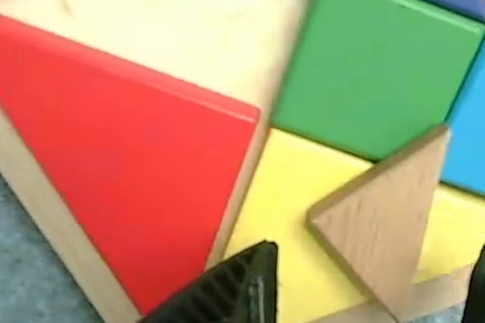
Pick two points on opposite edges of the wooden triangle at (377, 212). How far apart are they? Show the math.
Actual size ≈ 2.3 cm
Edge pixels: (320, 199), (427, 224)
Apparent size = √((427 - 320)² + (224 - 199)²) = 110 px
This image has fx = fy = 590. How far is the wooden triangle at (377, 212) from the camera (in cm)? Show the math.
Distance from the camera = focal length × actual size / apparent size = 590 × 2.3 / 110 = 12.3 cm
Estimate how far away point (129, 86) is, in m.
0.123
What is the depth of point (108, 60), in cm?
12.5
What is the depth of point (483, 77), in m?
0.121
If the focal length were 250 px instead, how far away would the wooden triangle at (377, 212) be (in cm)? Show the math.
Distance from the camera = focal length × actual size / apparent size = 250 × 2.3 / 110 = 5.2 cm
